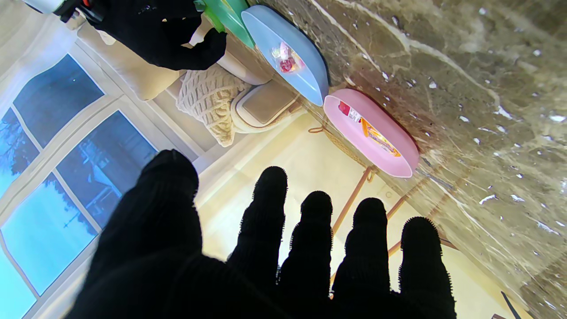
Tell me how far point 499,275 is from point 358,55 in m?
0.45

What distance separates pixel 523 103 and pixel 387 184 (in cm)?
47.7

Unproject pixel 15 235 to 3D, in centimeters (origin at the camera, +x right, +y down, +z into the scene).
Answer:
(-62.3, 16.5, 54.4)

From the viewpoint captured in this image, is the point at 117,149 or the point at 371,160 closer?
the point at 371,160

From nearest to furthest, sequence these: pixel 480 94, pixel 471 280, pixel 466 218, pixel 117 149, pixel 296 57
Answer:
pixel 480 94
pixel 296 57
pixel 466 218
pixel 471 280
pixel 117 149

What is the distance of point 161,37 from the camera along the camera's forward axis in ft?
0.96

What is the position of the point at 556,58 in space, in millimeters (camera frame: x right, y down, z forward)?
(104, -40, 90)

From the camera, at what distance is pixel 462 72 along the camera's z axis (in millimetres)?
131

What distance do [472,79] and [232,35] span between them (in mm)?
493

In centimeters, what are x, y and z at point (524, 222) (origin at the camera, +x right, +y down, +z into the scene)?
(20.2, 5.0, 20.2)

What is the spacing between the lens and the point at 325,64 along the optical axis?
0.27 metres

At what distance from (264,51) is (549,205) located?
316 millimetres

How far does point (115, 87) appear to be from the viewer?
617 mm

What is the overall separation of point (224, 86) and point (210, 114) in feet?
0.28

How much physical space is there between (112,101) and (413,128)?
688mm

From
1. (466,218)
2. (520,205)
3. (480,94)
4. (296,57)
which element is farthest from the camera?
(466,218)

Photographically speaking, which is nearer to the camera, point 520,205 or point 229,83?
point 520,205

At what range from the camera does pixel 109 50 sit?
0.66 meters

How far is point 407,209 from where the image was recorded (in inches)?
21.68

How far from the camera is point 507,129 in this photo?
0.14 m

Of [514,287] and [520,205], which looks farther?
[514,287]

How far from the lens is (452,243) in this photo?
0.50m

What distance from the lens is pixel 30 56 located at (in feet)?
2.06
